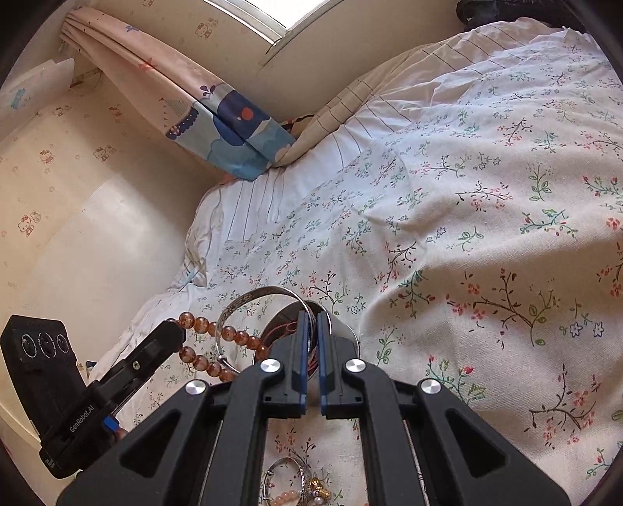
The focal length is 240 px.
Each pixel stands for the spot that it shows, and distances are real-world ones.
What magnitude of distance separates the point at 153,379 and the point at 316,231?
1.510 feet

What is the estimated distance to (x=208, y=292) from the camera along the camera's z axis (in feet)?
1.92

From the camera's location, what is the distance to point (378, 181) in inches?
13.95

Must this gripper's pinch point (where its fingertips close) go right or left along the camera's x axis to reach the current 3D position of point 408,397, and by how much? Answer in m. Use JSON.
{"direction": "right", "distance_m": 0.032}

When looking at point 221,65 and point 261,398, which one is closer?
point 261,398

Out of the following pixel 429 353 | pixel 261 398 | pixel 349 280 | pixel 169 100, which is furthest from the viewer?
pixel 169 100

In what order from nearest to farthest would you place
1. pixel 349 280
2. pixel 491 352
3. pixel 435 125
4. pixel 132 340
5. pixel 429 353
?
1. pixel 491 352
2. pixel 429 353
3. pixel 349 280
4. pixel 435 125
5. pixel 132 340

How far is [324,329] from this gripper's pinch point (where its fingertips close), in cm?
2.3

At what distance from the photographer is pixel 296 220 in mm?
491

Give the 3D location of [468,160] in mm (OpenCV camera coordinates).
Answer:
(171, -110, 205)

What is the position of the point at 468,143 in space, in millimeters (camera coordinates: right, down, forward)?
(183, -138, 213)

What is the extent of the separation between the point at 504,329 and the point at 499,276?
35 millimetres

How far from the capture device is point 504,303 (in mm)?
120

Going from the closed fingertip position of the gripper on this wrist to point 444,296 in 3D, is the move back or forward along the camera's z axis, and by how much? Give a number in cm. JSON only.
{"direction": "forward", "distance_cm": 2.7}

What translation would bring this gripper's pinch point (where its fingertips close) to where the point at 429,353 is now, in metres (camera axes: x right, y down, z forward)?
(0.083, 0.030, 0.019)

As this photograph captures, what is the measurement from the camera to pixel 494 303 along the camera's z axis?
12.5cm

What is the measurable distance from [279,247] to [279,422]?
340mm

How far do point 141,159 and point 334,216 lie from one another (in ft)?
3.74

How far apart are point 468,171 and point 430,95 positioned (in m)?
0.34

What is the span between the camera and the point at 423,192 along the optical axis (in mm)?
224

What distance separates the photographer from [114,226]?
73.1 centimetres

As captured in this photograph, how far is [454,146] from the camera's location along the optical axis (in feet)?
0.76

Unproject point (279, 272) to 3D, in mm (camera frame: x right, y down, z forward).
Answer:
(-55, 18, 398)

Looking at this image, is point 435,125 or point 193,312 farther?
point 193,312

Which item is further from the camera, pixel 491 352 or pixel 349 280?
pixel 349 280

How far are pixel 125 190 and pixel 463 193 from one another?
120.0 centimetres

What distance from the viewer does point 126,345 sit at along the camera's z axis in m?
0.51
